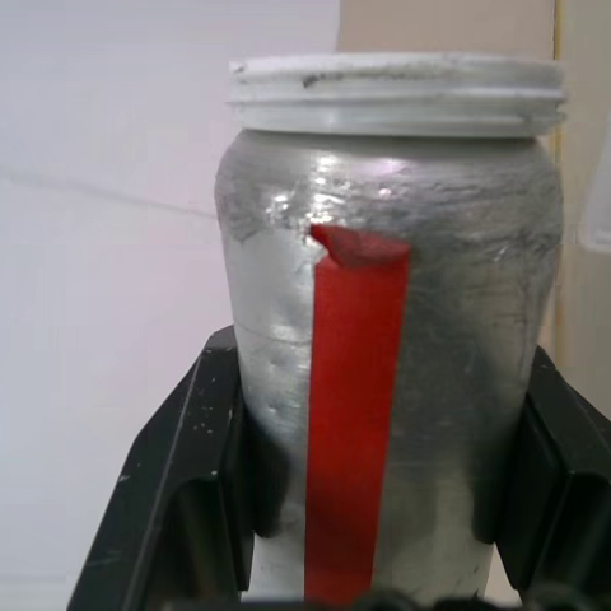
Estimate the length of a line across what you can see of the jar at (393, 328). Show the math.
Real size: about 3.8 cm
Opposite edges: (234, 325), (537, 331)
Apparent size = sqrt((537 - 234)^2 + (331 - 325)^2) = 303 px
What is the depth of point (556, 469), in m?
0.061
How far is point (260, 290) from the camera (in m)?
0.060
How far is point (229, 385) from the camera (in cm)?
7.1
